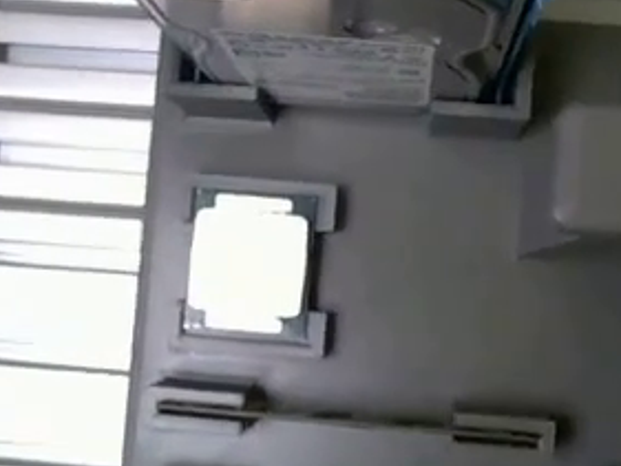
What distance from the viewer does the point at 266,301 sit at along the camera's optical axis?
32.0 cm

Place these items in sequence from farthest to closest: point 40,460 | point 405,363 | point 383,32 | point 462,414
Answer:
1. point 40,460
2. point 405,363
3. point 462,414
4. point 383,32

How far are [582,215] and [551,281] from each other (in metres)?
0.14

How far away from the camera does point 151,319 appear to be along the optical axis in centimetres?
33.9

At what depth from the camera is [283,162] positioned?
13.27 inches

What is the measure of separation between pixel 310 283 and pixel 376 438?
63 millimetres

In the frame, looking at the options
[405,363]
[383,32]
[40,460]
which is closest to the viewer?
[383,32]

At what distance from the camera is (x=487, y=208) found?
1.072ft

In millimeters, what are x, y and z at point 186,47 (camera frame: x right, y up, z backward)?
(-37, 57, -270)

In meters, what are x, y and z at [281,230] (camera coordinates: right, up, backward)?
(-0.010, 0.001, -0.322)

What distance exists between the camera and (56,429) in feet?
1.14

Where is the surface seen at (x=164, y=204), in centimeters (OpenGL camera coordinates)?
(-5.6, 1.1, -34.1)

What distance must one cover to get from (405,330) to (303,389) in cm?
4.5

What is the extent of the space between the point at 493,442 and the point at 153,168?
0.17m

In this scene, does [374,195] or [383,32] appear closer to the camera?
[383,32]

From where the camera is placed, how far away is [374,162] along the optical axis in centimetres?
33.3

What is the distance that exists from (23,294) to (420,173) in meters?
0.17

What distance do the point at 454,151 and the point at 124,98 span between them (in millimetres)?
133

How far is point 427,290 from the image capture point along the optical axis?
327mm

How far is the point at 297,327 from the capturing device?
0.32 m

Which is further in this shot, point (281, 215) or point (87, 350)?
point (87, 350)

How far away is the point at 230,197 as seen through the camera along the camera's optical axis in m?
0.33

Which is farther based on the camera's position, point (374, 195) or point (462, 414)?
point (374, 195)
